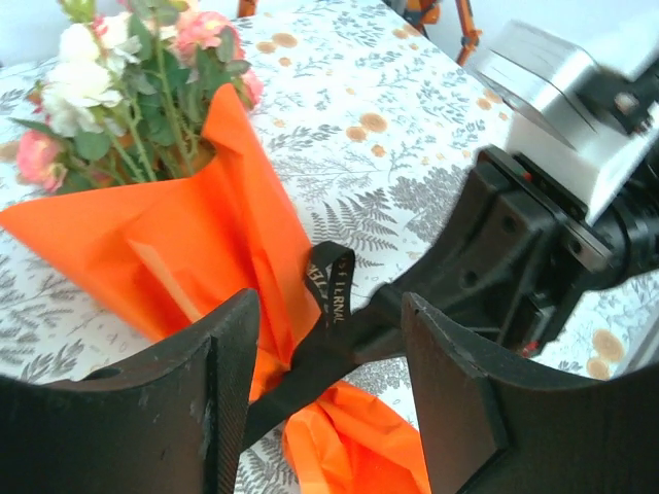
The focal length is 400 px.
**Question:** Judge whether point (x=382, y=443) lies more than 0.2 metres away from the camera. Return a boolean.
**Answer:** True

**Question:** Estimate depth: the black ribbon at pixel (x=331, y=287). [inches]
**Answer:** 11.9 inches, roughly.

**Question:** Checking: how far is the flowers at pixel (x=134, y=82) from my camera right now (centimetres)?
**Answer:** Around 38.9 centimetres.

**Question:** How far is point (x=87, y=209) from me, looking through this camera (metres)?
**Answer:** Its depth is about 0.299 metres.

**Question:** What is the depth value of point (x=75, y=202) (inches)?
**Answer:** About 11.7 inches.

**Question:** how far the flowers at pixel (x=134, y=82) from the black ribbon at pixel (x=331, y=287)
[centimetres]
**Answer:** My estimate is 28.3 centimetres.

